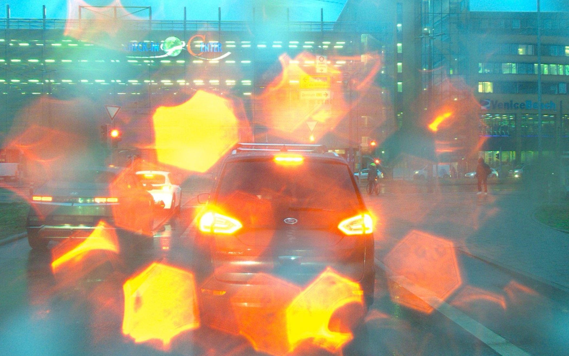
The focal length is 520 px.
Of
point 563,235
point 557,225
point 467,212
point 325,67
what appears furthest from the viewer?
point 325,67

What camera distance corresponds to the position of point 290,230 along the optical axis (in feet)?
15.5

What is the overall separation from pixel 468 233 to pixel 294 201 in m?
8.15

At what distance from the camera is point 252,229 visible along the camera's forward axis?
15.4ft

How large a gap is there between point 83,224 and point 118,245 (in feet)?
2.42

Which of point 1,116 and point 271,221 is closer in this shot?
point 271,221

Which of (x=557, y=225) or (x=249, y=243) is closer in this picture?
(x=249, y=243)

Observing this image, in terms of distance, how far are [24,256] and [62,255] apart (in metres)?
0.63

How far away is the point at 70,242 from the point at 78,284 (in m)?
0.73

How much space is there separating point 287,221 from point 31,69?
280ft

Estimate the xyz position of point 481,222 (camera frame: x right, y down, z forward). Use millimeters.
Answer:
(5027, 1088, 13447)

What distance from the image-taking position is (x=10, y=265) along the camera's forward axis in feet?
29.6

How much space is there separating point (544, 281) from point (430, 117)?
3924 centimetres

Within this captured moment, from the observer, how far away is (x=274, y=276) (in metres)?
4.61

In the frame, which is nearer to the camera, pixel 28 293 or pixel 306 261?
pixel 306 261

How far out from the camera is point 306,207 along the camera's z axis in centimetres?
473

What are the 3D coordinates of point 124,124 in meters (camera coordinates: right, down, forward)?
(-7.84, -2.51, 25.64)

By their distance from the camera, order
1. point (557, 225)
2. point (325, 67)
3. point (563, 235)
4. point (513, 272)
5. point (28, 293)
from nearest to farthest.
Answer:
1. point (513, 272)
2. point (28, 293)
3. point (563, 235)
4. point (557, 225)
5. point (325, 67)

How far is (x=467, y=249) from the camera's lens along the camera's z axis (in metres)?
10.1

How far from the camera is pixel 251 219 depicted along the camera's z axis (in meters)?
4.71

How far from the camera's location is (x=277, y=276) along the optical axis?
182 inches

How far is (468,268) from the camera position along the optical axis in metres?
8.51

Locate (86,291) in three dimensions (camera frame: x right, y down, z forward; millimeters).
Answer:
(-3620, 1982, 9598)
